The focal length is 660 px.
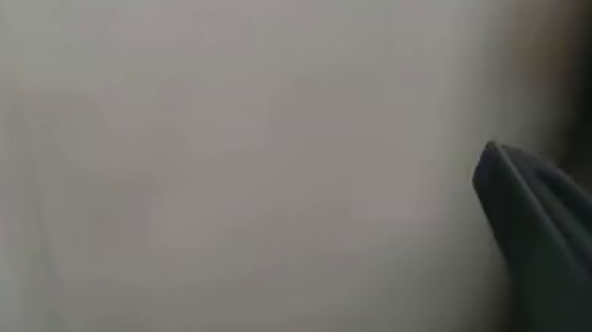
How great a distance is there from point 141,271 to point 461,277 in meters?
0.251

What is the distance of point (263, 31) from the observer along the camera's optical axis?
1.231 feet

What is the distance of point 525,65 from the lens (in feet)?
1.414

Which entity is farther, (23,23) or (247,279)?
(247,279)

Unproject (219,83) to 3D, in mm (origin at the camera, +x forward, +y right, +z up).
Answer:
(390, -47, 50)

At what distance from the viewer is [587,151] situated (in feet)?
1.611

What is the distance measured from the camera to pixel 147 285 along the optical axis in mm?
477

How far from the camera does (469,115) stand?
440mm

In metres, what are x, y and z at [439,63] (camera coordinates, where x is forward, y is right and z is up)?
(0.412, 0.083, 0.061)

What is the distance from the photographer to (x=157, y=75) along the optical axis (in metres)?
0.378

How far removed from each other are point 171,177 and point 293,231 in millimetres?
102

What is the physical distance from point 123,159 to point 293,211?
0.127m

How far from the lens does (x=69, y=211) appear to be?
0.421 meters

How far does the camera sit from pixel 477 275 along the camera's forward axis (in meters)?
0.537

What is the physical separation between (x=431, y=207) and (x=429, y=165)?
3.9cm

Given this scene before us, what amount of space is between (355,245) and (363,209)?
0.035 metres

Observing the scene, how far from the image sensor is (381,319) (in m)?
0.551

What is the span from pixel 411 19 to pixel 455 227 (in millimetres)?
177

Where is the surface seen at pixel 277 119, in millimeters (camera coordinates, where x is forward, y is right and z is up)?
(415, -13, 29)

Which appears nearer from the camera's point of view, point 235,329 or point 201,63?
point 201,63

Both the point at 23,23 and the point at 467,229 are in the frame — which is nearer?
the point at 23,23
